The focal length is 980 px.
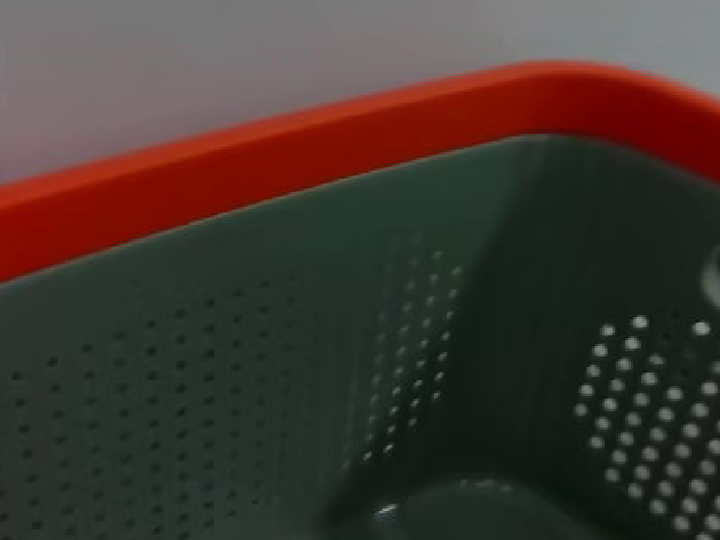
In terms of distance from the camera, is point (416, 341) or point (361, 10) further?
point (416, 341)

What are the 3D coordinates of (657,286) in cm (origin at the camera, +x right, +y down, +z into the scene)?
(10.2, 0.6, 34.8)

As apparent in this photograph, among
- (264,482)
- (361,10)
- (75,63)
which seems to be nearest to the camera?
(75,63)

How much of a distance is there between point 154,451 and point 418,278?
10.8cm

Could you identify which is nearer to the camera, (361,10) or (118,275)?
(118,275)

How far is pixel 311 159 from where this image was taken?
0.285 metres

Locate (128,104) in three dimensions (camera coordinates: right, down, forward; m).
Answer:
(-0.064, -0.046, 0.272)

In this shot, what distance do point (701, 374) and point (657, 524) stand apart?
68 millimetres

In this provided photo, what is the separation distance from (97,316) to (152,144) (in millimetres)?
54

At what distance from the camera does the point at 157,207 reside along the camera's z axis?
25.7 centimetres

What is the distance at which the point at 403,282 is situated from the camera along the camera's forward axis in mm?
342

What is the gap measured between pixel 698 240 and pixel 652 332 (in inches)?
1.58

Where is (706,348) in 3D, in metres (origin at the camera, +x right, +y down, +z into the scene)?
(0.117, 0.027, 0.344)

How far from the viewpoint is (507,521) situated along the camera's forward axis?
1.339 ft

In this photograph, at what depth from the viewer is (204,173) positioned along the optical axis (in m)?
0.261

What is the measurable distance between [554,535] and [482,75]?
19.2 cm

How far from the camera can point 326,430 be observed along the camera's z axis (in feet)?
1.187

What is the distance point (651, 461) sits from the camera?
37.6cm

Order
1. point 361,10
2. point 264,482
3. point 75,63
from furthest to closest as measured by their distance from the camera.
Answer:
point 264,482 > point 361,10 > point 75,63

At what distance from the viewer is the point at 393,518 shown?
0.403 metres

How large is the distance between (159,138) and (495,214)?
126mm

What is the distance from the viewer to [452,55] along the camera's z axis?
1.126 ft
